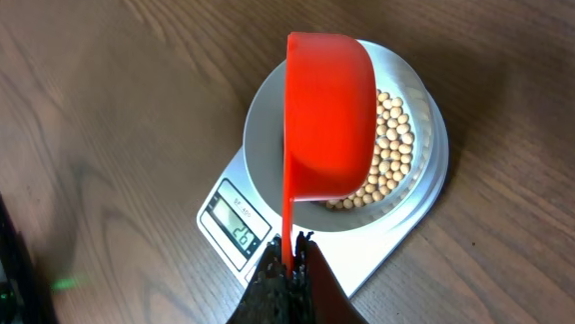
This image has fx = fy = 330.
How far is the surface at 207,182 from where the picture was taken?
Close to 338 mm.

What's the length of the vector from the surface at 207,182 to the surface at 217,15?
My estimate is 190 mm.

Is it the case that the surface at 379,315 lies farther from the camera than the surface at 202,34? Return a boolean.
false

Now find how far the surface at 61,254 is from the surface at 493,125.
Best guess: 521 mm.

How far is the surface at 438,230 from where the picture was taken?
I'd say 237 mm.

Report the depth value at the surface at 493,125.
I'd say 229 mm.

